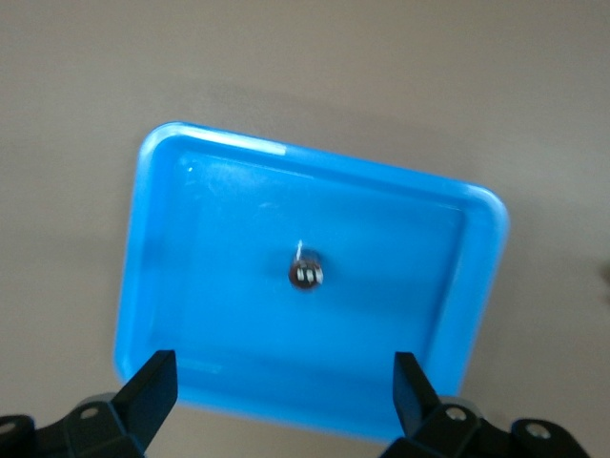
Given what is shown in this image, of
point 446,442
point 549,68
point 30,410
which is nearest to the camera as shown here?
point 446,442

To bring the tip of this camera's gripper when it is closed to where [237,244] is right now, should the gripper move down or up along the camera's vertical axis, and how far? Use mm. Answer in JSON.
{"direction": "up", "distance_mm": 51}

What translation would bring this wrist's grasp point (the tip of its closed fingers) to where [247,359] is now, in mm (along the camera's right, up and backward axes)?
(-53, -69, -221)

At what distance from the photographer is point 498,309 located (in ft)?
1.237

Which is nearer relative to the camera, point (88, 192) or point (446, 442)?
point (446, 442)

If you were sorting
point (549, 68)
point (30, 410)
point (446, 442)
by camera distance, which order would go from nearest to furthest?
point (446, 442) → point (549, 68) → point (30, 410)

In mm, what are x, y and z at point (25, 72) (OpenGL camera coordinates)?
(-260, 148, -337)

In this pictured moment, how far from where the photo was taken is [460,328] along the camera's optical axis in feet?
1.170

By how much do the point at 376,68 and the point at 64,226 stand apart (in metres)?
0.337

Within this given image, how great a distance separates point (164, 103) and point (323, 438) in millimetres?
381

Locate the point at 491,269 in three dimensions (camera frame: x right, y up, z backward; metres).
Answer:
(0.168, -0.033, -0.338)

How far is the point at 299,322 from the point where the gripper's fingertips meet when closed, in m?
0.216

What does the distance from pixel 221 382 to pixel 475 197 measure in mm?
304

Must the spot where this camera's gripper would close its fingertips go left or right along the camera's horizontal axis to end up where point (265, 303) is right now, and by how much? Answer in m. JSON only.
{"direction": "left", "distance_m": 0.033}

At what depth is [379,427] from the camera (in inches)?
14.54

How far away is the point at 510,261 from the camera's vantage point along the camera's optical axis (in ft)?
1.208

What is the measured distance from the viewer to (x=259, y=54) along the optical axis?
335mm

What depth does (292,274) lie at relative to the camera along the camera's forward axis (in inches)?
12.76

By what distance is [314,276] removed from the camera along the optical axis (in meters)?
0.324

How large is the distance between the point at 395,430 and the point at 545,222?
0.255 metres

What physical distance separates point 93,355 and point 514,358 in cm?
44.2

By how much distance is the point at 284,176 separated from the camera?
35.3cm

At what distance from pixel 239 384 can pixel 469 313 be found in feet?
0.785

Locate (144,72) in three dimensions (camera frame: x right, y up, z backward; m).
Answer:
(-0.151, 0.147, -0.338)

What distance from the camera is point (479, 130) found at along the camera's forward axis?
346mm

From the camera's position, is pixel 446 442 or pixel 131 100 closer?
pixel 446 442
